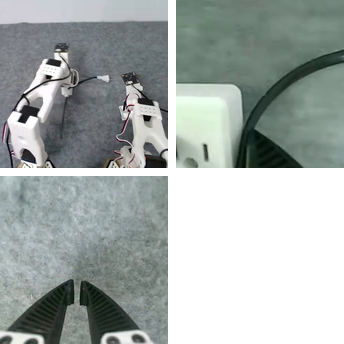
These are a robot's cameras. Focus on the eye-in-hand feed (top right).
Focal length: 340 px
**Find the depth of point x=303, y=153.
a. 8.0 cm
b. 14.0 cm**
b. 14.0 cm

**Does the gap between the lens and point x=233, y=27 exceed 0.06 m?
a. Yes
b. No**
a. Yes

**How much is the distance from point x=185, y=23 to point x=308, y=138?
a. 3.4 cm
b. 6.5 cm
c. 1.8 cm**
b. 6.5 cm

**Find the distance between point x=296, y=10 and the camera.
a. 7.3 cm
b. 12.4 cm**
b. 12.4 cm

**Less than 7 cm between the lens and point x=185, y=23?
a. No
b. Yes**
a. No

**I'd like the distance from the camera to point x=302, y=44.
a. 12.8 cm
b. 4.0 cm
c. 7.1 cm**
a. 12.8 cm

